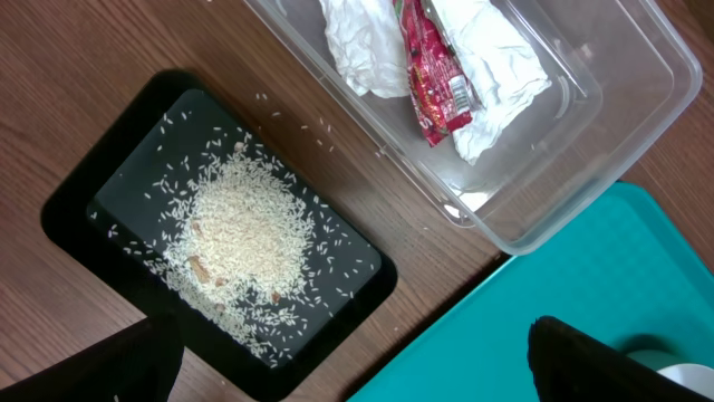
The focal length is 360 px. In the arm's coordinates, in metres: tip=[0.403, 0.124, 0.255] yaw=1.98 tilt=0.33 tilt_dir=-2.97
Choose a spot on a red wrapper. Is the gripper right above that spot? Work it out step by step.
Red wrapper: at (435, 78)
Where the gripper would land: (336, 199)
Offset right in the image: about 0.085 m
Offset up in the image: about 0.109 m
Image right, in the arm's axes = (cos(yaw), sin(yaw)) = (cos(1.98), sin(1.98)) = (-0.398, 0.917)
Image up, in the arm's axes = (-sin(yaw), cos(yaw)) = (-0.917, -0.398)
Move = offset right * image right + offset up * image up = 0.085 * (-0.398, 0.917) + 0.109 * (-0.917, -0.398) = (-0.134, 0.035) m
Target = tip + move = (0.403, 0.124) + (-0.134, 0.035) = (0.269, 0.159) m
Length of the move = sqrt((-0.134)^2 + 0.035^2) = 0.138 m
Lined up (within 0.02 m)? 0.138 >= 0.02, so no
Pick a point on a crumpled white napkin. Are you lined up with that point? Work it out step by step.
Crumpled white napkin: at (495, 67)
Where the gripper would land: (336, 199)
Offset right in the image: about 0.139 m
Offset up in the image: about 0.120 m
Image right, in the arm's axes = (cos(yaw), sin(yaw)) = (cos(1.98), sin(1.98)) = (-0.398, 0.917)
Image up, in the arm's axes = (-sin(yaw), cos(yaw)) = (-0.917, -0.398)
Move = offset right * image right + offset up * image up = 0.139 * (-0.398, 0.917) + 0.120 * (-0.917, -0.398) = (-0.165, 0.080) m
Target = tip + move = (0.403, 0.124) + (-0.165, 0.080) = (0.238, 0.204) m
Length of the move = sqrt((-0.165)^2 + 0.080^2) = 0.183 m
Lined up (within 0.02 m)? 0.183 >= 0.02, so no
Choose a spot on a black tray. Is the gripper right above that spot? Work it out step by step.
Black tray: at (67, 211)
Where the gripper would land: (336, 199)
Offset right in the image: about -0.242 m
Offset up in the image: about -0.010 m
Image right, in the arm's axes = (cos(yaw), sin(yaw)) = (cos(1.98), sin(1.98)) = (-0.398, 0.917)
Image up, in the arm's axes = (-sin(yaw), cos(yaw)) = (-0.917, -0.398)
Move = offset right * image right + offset up * image up = -0.242 * (-0.398, 0.917) + (-0.010) * (-0.917, -0.398) = (0.105, -0.218) m
Target = tip + move = (0.403, 0.124) + (0.105, -0.218) = (0.508, -0.094) m
Length of the move = sqrt(0.105^2 + (-0.218)^2) = 0.242 m
Lined up (within 0.02 m)? 0.242 >= 0.02, so no
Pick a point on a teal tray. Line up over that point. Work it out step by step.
Teal tray: at (591, 279)
Where the gripper would land: (336, 199)
Offset right in the image: about 0.271 m
Offset up in the image: about -0.086 m
Image right, in the arm's axes = (cos(yaw), sin(yaw)) = (cos(1.98), sin(1.98)) = (-0.398, 0.917)
Image up, in the arm's axes = (-sin(yaw), cos(yaw)) = (-0.917, -0.398)
Move = offset right * image right + offset up * image up = 0.271 * (-0.398, 0.917) + (-0.086) * (-0.917, -0.398) = (-0.029, 0.283) m
Target = tip + move = (0.403, 0.124) + (-0.029, 0.283) = (0.374, 0.407) m
Length of the move = sqrt((-0.029)^2 + 0.283^2) = 0.284 m
Lined up to begin with (within 0.02 m)? 0.284 >= 0.02, so no
